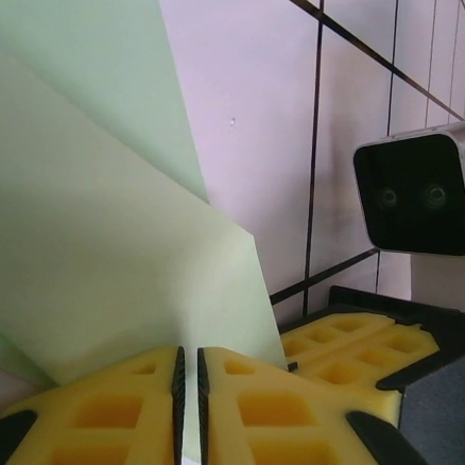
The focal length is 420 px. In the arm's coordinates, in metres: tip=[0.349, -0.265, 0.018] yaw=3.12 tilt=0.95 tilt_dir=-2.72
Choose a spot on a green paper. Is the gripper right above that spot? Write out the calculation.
Green paper: pixel (86, 29)
Going straight down, the gripper lands at: (181, 362)
Offset right in the image ≈ -0.020 m
Offset up in the image ≈ 0.070 m
Image right, in the arm's axes = (cos(yaw), sin(yaw)) = (cos(3.12), sin(3.12)) = (-1.000, 0.022)
Image up, in the arm's axes = (-sin(yaw), cos(yaw)) = (-0.022, -1.000)
Move = offset right × image right + offset up × image up = -0.020 × (-1.000, 0.022) + 0.070 × (-0.022, -1.000) = (0.018, -0.070) m
Goal = tip + move = (0.349, -0.265) + (0.018, -0.070) = (0.367, -0.335) m
Length of the move = √(0.018² + (-0.070)²) = 0.072 m
Lined up (within 0.02 m)? 0.072 ≥ 0.02, so no
